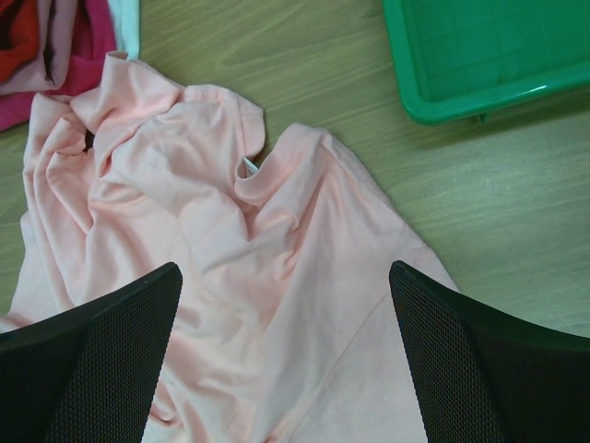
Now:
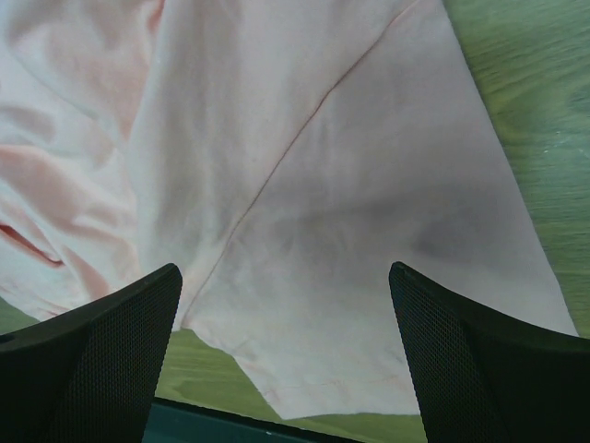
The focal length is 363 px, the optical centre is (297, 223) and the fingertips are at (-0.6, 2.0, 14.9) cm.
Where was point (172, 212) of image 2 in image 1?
[289, 369]
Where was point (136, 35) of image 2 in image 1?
[275, 267]
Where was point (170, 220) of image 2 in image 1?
[286, 375]
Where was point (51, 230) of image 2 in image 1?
[182, 390]
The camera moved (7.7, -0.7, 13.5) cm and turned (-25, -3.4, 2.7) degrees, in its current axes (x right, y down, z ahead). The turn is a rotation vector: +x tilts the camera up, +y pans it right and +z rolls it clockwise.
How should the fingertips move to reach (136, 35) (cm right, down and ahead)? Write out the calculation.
Match in image 1: (275, 267)
Lens distortion: small
Without the rotation = (275, 267) rotated by (25, 3.4, -2.7) degrees = (295, 105)
Shift in x = 295 − 136 = 159 px
Pixels from centre = 295 − 297 = -2 px
Depth = (focal length × move right − pixels from centre × move ahead) / shift = (363 × 7.7 − (-2) × 13.5) / 159 = (2795.1 − (-27)) / 159 = 2822.1 / 159 = 17.7 cm
Right of the camera = (x − centre x) × depth / focal length = (136 − 297) × 17.7 / 363 = -7.9 cm
Down from the camera = (y − centre y) × depth / focal length = (35 − 223) × 17.7 / 363 = -9.2 cm
From the fingertips = (right, down, depth) − fingertips = (-7.9, -9.2, 17.7) − (-0.6, 2.0, 14.9) = (-7.3, -11.2, 2.8) cm
Between the fingers? no
